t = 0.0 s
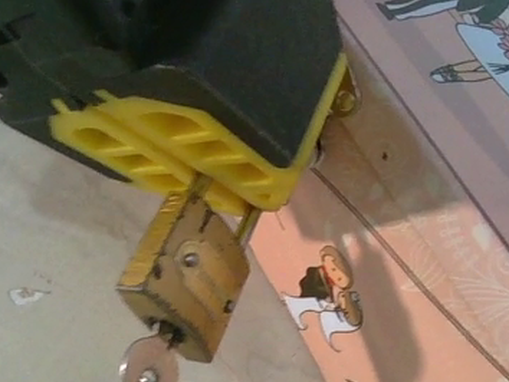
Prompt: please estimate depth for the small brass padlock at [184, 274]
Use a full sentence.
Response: Judging by eye, the small brass padlock at [184, 274] is 114 millimetres from the camera.

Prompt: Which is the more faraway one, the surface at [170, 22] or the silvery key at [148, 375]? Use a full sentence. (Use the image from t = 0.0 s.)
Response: Of the surface at [170, 22] and the silvery key at [148, 375], the camera is farther from the silvery key at [148, 375].

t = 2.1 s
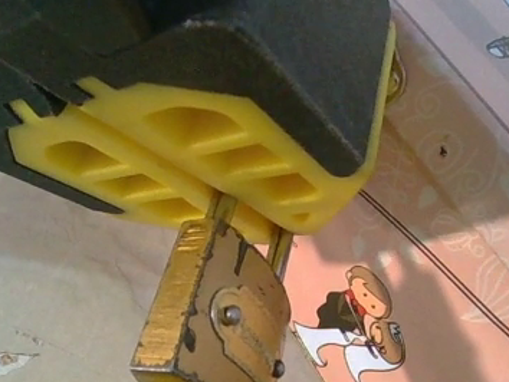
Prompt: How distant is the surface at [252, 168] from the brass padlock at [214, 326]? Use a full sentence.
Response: From the brass padlock at [214, 326] to the surface at [252, 168] it is 23 millimetres.

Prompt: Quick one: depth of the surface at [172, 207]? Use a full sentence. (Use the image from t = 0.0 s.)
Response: The depth at the surface at [172, 207] is 118 millimetres.

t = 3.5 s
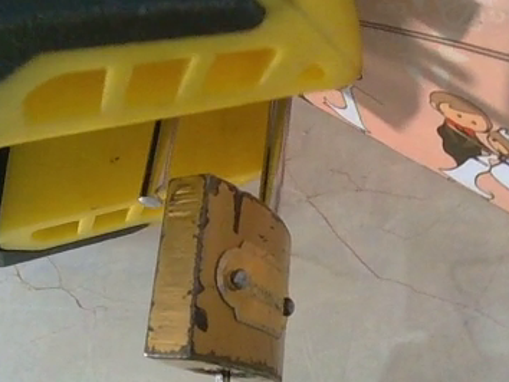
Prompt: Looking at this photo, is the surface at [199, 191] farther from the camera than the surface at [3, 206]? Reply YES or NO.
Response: NO

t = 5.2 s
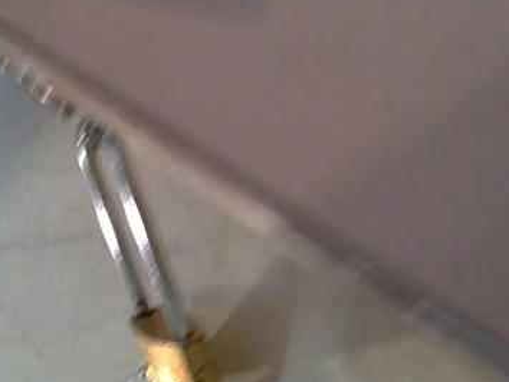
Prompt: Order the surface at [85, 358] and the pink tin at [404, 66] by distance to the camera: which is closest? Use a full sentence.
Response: Of the surface at [85, 358] and the pink tin at [404, 66], nearest the camera position is the pink tin at [404, 66].

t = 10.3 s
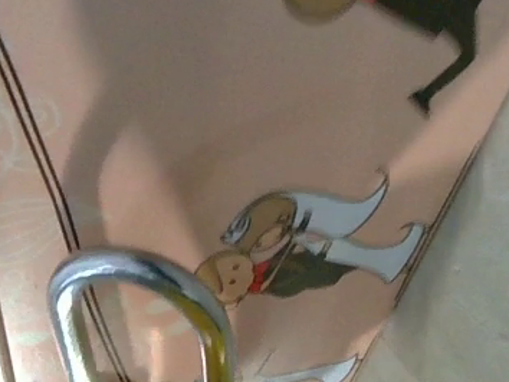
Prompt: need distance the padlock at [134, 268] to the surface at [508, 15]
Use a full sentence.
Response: The padlock at [134, 268] and the surface at [508, 15] are 57 millimetres apart.

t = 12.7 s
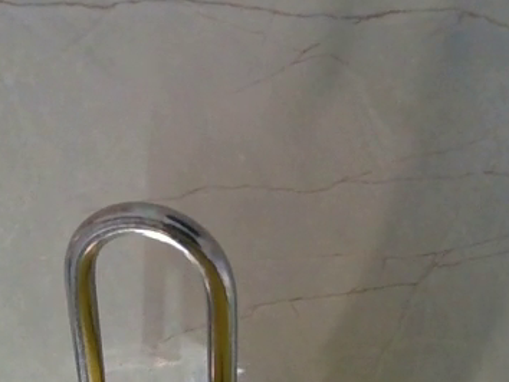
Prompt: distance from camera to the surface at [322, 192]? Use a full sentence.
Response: The distance from the camera to the surface at [322, 192] is 94 millimetres.

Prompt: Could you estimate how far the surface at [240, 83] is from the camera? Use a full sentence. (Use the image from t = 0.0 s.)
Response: Seen from the camera, the surface at [240, 83] lies at a depth of 96 millimetres.

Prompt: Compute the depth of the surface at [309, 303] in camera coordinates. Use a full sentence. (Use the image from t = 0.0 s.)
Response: The camera is separated from the surface at [309, 303] by 181 millimetres.

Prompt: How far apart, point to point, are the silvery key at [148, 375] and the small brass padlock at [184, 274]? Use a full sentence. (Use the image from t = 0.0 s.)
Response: Going straight from the silvery key at [148, 375] to the small brass padlock at [184, 274] covers 22 millimetres.

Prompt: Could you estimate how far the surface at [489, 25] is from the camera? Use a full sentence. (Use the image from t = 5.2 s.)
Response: Along the camera's viewing axis, the surface at [489, 25] is 145 millimetres out.

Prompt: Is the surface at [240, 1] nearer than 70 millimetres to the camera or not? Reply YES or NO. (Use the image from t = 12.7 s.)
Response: NO

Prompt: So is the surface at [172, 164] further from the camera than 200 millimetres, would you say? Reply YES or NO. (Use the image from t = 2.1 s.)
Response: NO

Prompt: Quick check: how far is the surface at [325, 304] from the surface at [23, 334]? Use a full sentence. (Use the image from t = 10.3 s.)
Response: Between the surface at [325, 304] and the surface at [23, 334], the distance is 51 millimetres.

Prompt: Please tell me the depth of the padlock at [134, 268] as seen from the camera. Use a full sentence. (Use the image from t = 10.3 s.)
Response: From the lens, the padlock at [134, 268] is about 74 millimetres away.

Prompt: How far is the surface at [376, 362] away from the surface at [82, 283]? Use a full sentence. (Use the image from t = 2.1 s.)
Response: The straight-line distance between the surface at [376, 362] and the surface at [82, 283] is 78 millimetres.

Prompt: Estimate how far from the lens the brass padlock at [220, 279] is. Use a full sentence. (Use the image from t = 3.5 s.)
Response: Judging by eye, the brass padlock at [220, 279] is 78 millimetres from the camera.

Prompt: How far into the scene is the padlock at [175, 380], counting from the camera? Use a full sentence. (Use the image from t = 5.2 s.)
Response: Along the camera's viewing axis, the padlock at [175, 380] is 143 millimetres out.

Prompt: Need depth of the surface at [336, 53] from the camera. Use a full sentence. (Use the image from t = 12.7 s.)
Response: The camera's distance to the surface at [336, 53] comes out to 88 millimetres.

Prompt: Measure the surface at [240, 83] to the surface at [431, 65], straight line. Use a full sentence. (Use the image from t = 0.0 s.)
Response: As the crow flies, the surface at [240, 83] to the surface at [431, 65] is 79 millimetres.

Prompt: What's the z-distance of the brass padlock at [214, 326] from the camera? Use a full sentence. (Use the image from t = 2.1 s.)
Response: The estimated depth of the brass padlock at [214, 326] from the camera is 80 millimetres.

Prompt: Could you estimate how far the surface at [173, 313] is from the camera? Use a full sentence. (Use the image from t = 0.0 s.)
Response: The camera's distance to the surface at [173, 313] comes out to 111 millimetres.

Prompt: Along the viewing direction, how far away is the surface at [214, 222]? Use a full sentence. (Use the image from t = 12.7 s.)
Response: The distance from the camera to the surface at [214, 222] is 98 millimetres.

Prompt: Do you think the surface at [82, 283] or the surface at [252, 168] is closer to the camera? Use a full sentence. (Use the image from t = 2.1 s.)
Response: In the depth comparison of the surface at [82, 283] and the surface at [252, 168], the closer one is the surface at [252, 168].

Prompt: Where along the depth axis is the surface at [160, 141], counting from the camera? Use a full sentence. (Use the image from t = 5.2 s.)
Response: The camera is separated from the surface at [160, 141] by 184 millimetres.

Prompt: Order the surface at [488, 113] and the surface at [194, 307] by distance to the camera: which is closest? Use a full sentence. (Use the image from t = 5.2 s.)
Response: Depth-wise, of the surface at [488, 113] and the surface at [194, 307], the nearer is the surface at [488, 113].

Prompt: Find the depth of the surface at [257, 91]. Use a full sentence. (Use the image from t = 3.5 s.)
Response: Relative to the camera, the surface at [257, 91] sits at a depth of 77 millimetres.

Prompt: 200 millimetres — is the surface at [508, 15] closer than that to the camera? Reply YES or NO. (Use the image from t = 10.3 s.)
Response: YES

